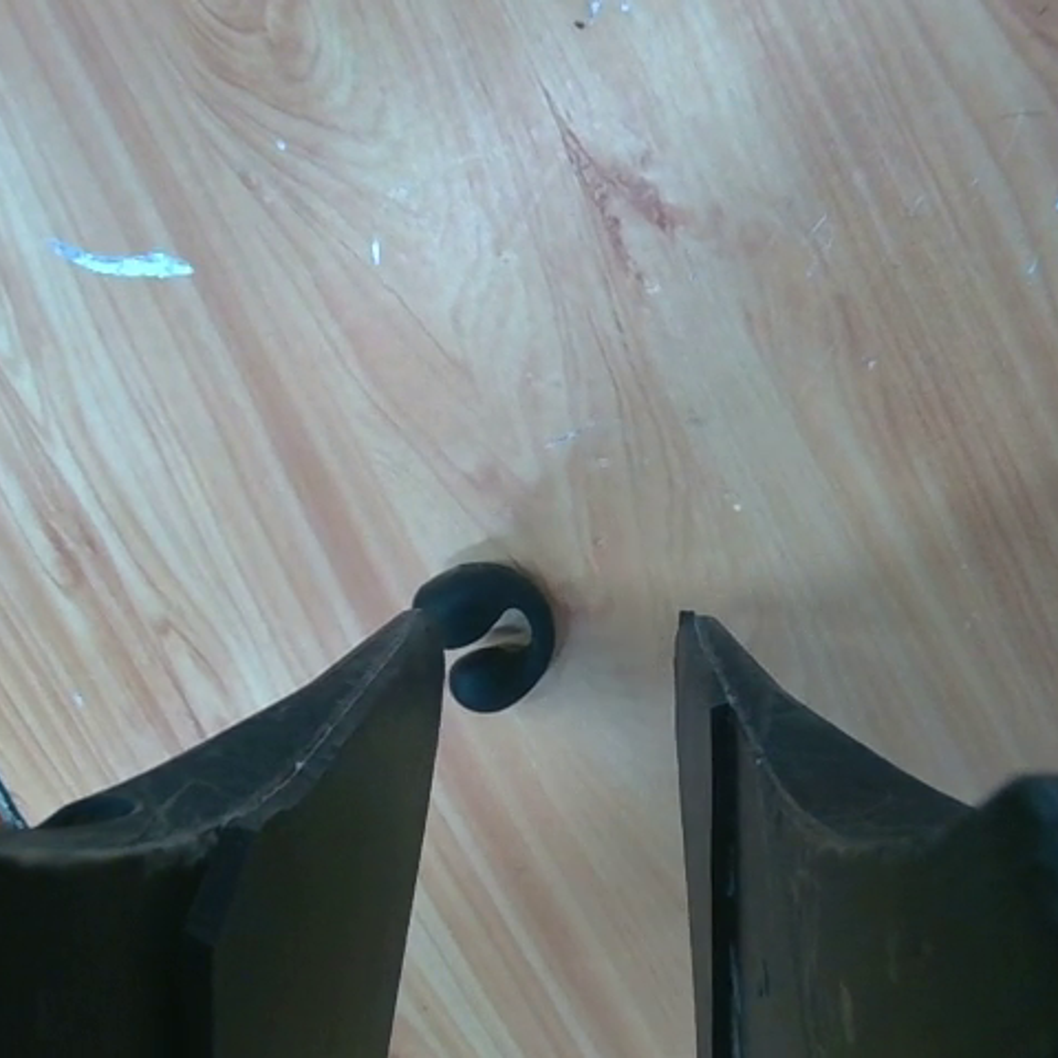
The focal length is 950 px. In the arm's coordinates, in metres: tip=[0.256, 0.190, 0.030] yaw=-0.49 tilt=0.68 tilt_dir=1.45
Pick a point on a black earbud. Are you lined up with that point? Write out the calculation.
Black earbud: at (472, 594)
Going straight down, the gripper lands at: (581, 599)
Error right in the picture ≈ -0.018 m
Error up in the picture ≈ 0.002 m
Picture right, in the arm's axes = (cos(yaw), sin(yaw)) = (cos(-0.49), sin(-0.49)) = (0.882, -0.471)
Picture up, in the arm's axes = (-sin(yaw), cos(yaw)) = (0.471, 0.882)
Move = error right × picture right + error up × picture up = -0.018 × (0.882, -0.471) + 0.002 × (0.471, 0.882) = (-0.015, 0.010) m
New position = tip + move = (0.256, 0.190) + (-0.015, 0.010) = (0.241, 0.200) m
Length of the move = √((-0.015)² + 0.010²) = 0.018 m
Lined up (within 0.02 m)? 0.018 < 0.02, so yes
